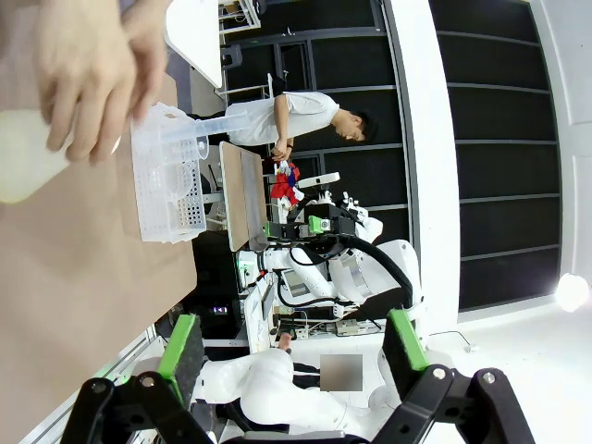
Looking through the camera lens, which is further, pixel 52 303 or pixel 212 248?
pixel 212 248

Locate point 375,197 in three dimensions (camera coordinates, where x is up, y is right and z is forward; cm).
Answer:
(44.4, 116.8, 478.3)

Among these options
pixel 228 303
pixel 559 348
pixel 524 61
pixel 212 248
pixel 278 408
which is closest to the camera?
pixel 278 408

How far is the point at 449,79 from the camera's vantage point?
4.120 metres

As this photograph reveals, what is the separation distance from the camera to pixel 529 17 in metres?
3.763

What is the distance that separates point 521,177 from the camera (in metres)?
4.219

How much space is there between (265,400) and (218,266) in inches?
51.01

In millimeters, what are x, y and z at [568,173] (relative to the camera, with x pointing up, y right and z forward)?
(835, 4195, 3860)

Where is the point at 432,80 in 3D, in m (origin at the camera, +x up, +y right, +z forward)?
(1.999, 1.857, 3.963)

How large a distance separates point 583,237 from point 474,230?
1.775 metres

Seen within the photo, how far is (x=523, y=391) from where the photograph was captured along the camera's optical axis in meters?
2.610

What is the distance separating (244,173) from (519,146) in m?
4.311

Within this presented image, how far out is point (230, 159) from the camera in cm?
182.6

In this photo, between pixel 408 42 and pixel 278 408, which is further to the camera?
pixel 408 42

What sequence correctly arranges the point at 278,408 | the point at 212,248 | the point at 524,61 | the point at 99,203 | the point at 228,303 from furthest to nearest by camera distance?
the point at 524,61 → the point at 228,303 → the point at 212,248 → the point at 278,408 → the point at 99,203

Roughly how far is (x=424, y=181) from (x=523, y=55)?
2869mm

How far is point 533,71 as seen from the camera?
391.8cm

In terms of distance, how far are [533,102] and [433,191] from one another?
2.388 metres

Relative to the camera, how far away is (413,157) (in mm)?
4185

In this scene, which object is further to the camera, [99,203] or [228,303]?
[228,303]

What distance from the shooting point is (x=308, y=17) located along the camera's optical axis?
4.761 m

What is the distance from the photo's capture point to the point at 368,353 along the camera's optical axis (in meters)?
3.997

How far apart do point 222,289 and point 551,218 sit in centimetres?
512.6
